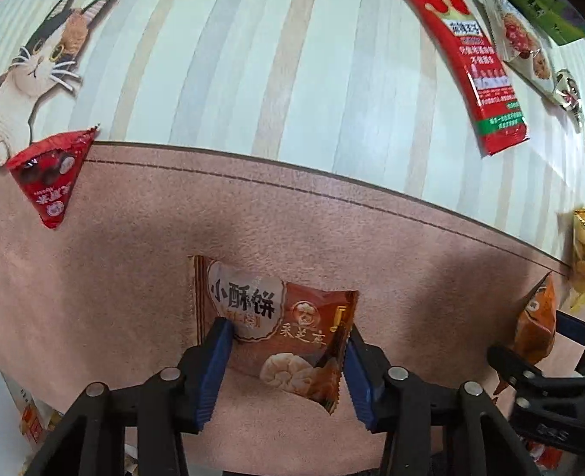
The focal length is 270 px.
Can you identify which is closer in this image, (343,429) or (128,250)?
(128,250)

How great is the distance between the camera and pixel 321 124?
0.119 meters

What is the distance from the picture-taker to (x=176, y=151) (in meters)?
0.116

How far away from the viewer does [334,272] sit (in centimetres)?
13.4

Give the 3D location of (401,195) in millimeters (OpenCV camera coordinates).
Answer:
(56, -22, 129)

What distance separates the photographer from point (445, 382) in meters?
0.162

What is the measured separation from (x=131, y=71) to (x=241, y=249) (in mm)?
118

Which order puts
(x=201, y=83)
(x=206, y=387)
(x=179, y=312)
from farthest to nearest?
(x=179, y=312) > (x=201, y=83) > (x=206, y=387)

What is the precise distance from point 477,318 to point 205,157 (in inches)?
7.98

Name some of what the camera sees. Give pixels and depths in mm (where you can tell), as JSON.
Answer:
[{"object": "brown pastry packet", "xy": [280, 331]}, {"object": "red triangular packet", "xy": [49, 176]}, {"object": "cookie packet", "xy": [517, 42]}, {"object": "green box", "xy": [539, 7]}, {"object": "table mat", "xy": [108, 262], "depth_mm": 123}, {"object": "long red packet", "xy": [474, 59]}]

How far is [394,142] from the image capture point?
12.3 centimetres

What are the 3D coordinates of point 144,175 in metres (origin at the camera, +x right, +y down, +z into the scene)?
(-0.075, -0.033, 0.117)

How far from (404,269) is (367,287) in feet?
0.076

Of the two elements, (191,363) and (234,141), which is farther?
(234,141)

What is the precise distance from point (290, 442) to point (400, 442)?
16.7 cm

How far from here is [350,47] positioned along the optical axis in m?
0.110

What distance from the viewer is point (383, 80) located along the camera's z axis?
0.115 metres

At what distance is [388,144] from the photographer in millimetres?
123
